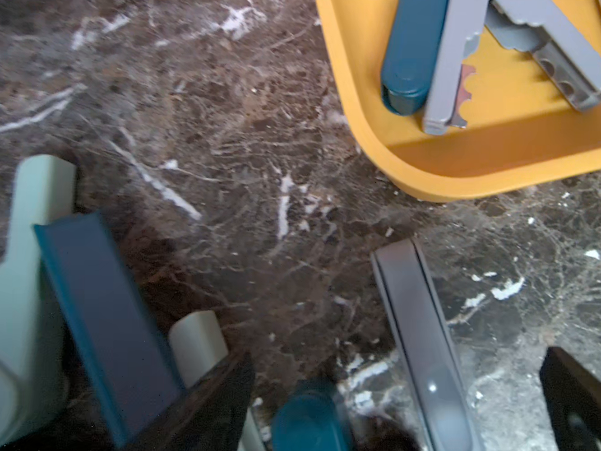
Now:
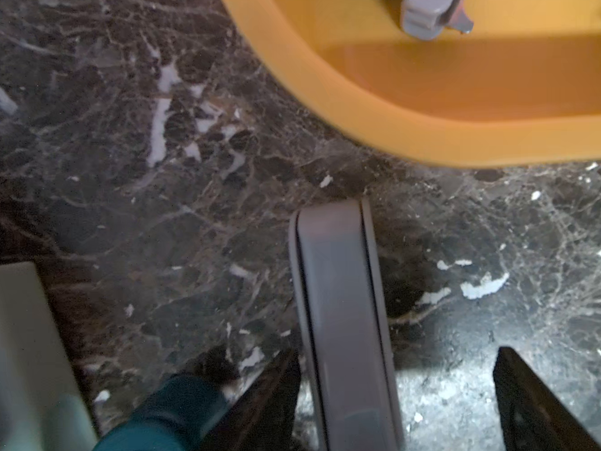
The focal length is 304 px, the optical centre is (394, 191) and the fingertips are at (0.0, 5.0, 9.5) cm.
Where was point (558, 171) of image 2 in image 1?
[543, 202]
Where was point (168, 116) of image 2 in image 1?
[288, 206]
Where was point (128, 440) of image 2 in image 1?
[295, 410]
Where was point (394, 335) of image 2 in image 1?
[451, 332]
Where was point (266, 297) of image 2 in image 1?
[360, 316]
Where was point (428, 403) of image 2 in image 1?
[484, 383]
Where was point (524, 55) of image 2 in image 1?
[503, 133]
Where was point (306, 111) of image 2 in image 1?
[371, 189]
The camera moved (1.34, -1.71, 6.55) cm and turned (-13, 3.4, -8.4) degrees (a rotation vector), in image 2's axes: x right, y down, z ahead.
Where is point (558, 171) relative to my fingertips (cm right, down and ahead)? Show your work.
Same point in image 1: (543, 202)
Lens distortion: small
With the camera's turn undone = (543, 202) rotated by (13, -3.4, 8.4) degrees = (524, 153)
Shift in x = 524 - 558 = -34 px
Pixels from centre = 524 - 394 = 130 px
Depth = (focal length * move right - pixels from centre * move ahead) / shift = (304 * 1.34 - 130 * 6.55) / (-34) = (407.36 - 851.5) / (-34) = -444.14 / (-34) = 13.1 cm
Right of the camera = (x - centre x) * depth / focal length = (558 - 394) * 13.1 / 304 = 7.1 cm
Down from the camera = (y - centre y) * depth / focal length = (171 - 191) * 13.1 / 304 = -0.9 cm
Offset = (right, down, depth) - fingertips = (7.1, -0.9, 13.1) - (0.0, 5.0, 9.5) = (7.1, -5.9, 3.6) cm
Between the fingers? no
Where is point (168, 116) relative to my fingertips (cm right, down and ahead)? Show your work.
Same point in image 1: (288, 206)
Lens distortion: small
With the camera's turn undone = (288, 206) rotated by (13, -3.4, 8.4) degrees = (269, 118)
Shift in x = 269 - 168 = 101 px
Pixels from centre = 269 - 394 = -125 px
Depth = (focal length * move right - pixels from centre * move ahead) / shift = (304 * 1.34 - (-125) * 6.55) / 101 = (407.36 - (-818.75)) / 101 = 1226.11 / 101 = 12.1 cm
Right of the camera ~ -9.0 cm
Down from the camera ~ -2.8 cm
Offset = (right, down, depth) - fingertips = (-9.0, -2.8, 12.1) - (0.0, 5.0, 9.5) = (-9.0, -7.8, 2.6) cm
Between the fingers? no
